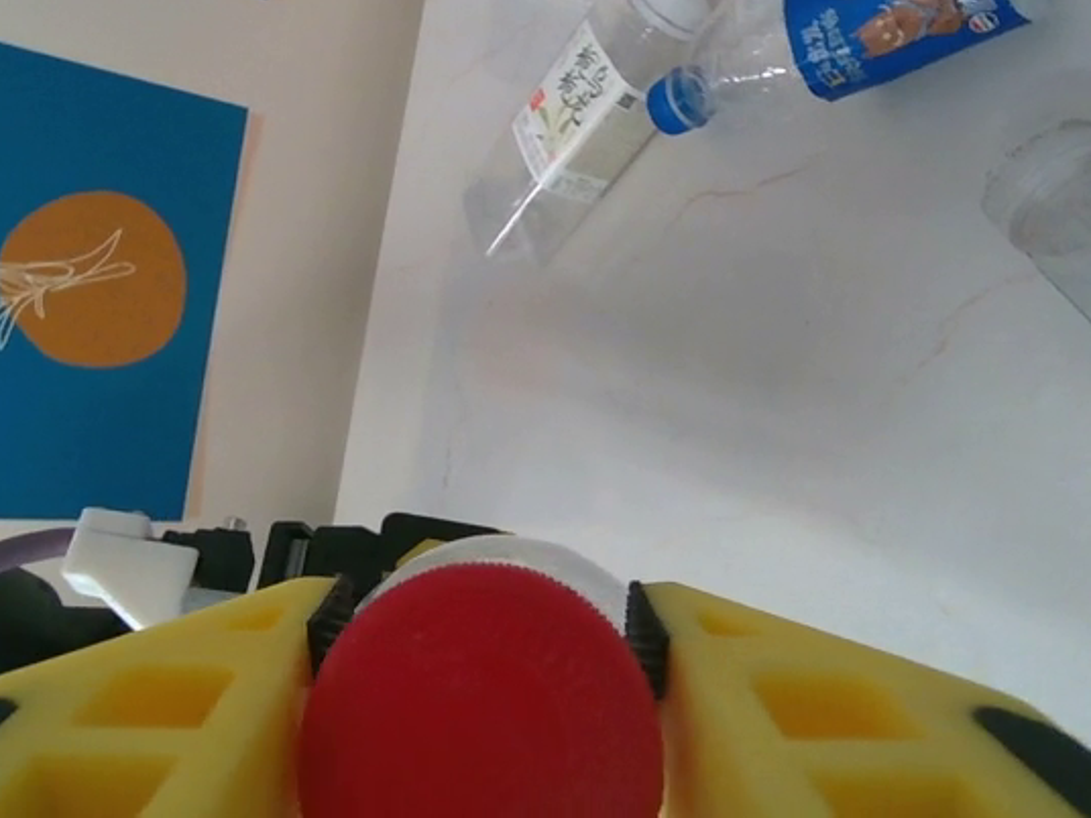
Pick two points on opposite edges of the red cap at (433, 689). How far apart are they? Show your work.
Physical span ≈ 2.9 cm
Edges: (312, 689), (650, 689)
Span in pixels = 650 - 312 = 338 px
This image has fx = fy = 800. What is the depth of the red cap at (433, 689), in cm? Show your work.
Depth = focal length * physical span / span in pixels = 800 * 2.9 / 338 = 6.9 cm
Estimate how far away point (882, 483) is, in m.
0.31
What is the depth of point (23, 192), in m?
0.68
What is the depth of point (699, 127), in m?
0.40
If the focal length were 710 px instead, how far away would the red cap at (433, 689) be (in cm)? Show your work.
Depth = focal length * physical span / span in pixels = 710 * 2.9 / 338 = 6.1 cm
